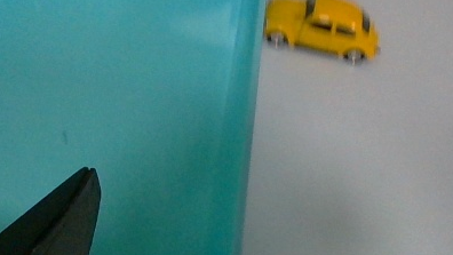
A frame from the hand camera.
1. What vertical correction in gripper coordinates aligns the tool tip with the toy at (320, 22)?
Down: 8.4 centimeters.
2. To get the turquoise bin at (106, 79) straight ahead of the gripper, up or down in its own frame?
Down.
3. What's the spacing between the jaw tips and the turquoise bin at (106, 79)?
27.6 centimeters.
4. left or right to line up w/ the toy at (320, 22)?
Right.
